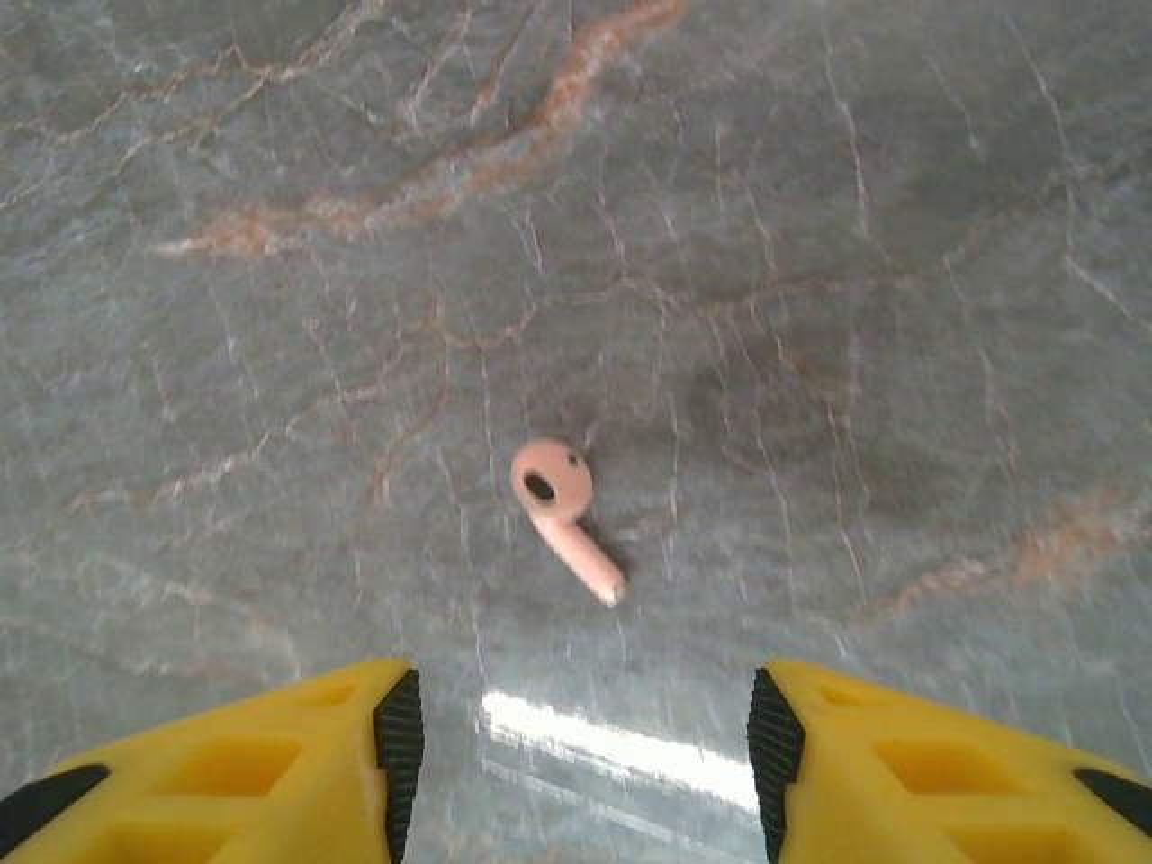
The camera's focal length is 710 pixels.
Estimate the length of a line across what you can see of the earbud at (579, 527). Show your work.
True size ≈ 3.5 cm
Opposite edges: (529, 443), (622, 599)
Size in pixels = √((622 - 529)² + (599 - 443)²) = 182 px
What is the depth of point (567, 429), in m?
0.133
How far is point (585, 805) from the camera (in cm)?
14.2
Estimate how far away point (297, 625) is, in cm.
15.7
